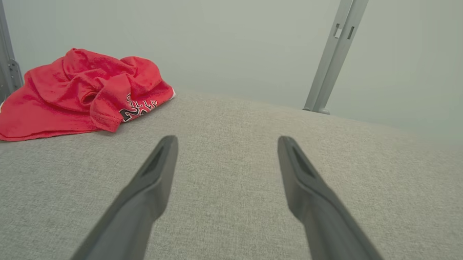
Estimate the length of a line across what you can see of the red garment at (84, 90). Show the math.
Physical span ≈ 22.9 cm
Endpoints: (7, 98), (166, 83)
Span in the image = sqrt((166 - 7)^2 + (98 - 83)^2) = 160 px
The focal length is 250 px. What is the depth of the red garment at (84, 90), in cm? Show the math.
Distance from the camera = focal length * physical span / span in the image = 250 * 22.9 / 160 = 35.8 cm
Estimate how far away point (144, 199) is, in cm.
7.6
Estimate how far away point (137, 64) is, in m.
0.42
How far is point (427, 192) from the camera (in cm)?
29.8
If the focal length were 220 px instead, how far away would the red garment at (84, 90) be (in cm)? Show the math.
Distance from the camera = focal length * physical span / span in the image = 220 * 22.9 / 160 = 31.5 cm
